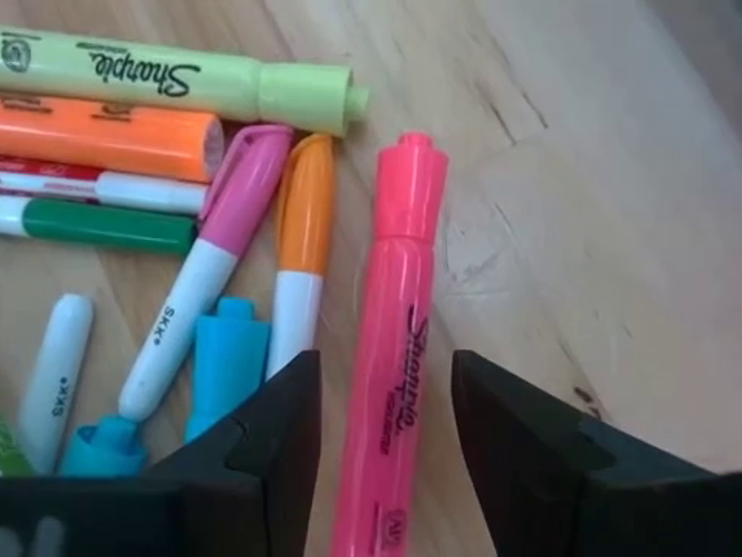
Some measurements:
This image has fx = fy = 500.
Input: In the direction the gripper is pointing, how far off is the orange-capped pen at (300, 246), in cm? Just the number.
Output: 3.0
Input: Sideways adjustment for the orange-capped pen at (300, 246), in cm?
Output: 2.1 to the left
